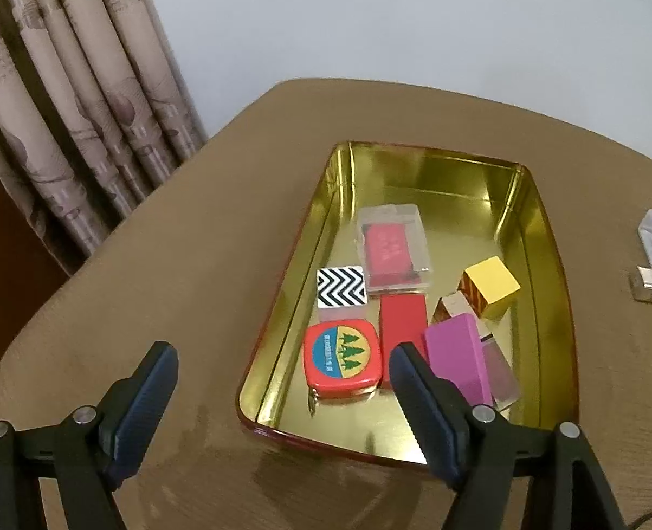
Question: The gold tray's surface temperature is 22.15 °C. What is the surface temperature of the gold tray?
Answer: 22.15 °C

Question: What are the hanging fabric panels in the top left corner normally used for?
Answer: They look like curtains, which are normally used to cover a window or doorway and block light.

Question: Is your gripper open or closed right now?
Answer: The gripper is open, with its two fingers spread wide apart.

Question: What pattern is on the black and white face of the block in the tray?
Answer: It has a black and white zigzag pattern.

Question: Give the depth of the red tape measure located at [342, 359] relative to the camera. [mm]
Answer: 188 millimetres

